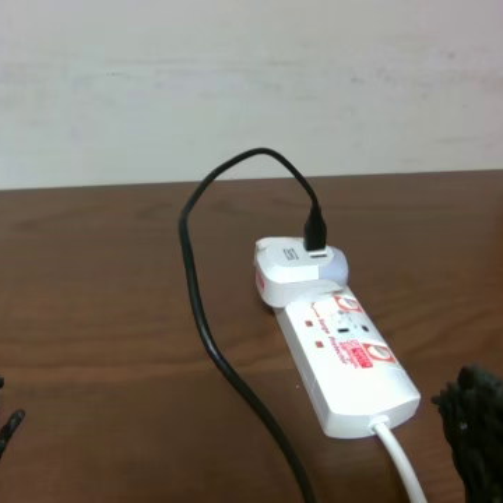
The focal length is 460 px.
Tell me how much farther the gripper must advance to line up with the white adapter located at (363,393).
5.6 inches
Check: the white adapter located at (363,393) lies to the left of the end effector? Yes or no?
No
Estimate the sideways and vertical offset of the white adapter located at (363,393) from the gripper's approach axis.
Right 3.6 inches, then down 4.8 inches
